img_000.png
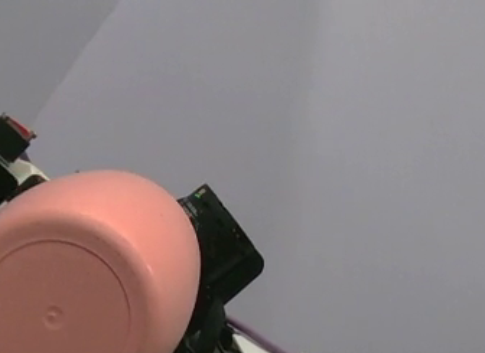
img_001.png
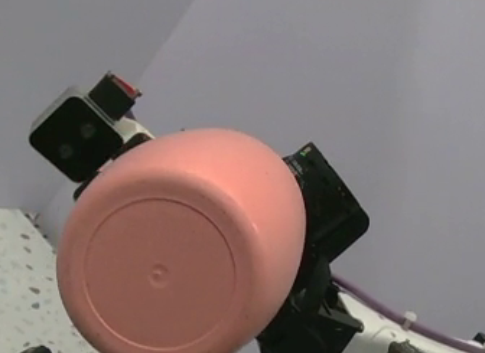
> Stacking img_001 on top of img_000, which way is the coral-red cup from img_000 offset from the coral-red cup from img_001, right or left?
Left.
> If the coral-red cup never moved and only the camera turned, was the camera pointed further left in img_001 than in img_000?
Yes.
